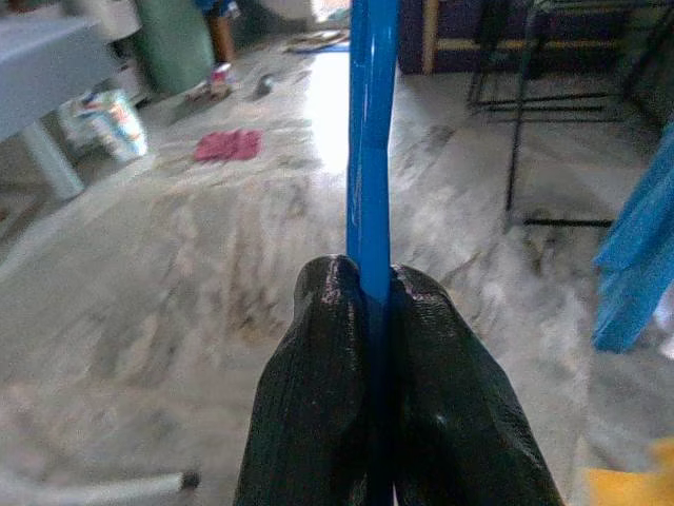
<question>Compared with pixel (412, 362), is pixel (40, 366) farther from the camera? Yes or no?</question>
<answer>Yes.</answer>
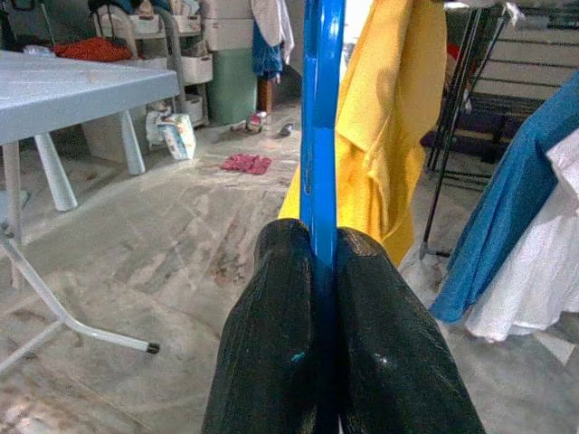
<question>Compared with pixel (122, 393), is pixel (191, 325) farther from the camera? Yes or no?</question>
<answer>Yes.</answer>
